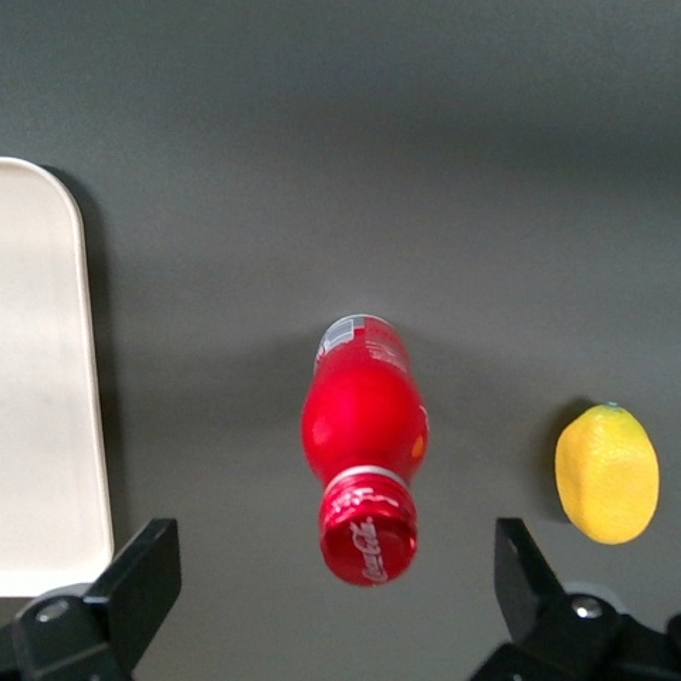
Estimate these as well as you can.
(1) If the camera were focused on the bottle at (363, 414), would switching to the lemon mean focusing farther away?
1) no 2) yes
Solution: 2
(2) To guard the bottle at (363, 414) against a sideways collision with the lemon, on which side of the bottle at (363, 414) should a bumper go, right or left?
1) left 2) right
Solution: 2
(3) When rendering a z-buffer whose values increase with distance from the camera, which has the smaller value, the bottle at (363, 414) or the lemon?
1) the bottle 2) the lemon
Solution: 1
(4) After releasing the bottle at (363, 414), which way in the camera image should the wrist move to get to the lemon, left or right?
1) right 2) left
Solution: 1
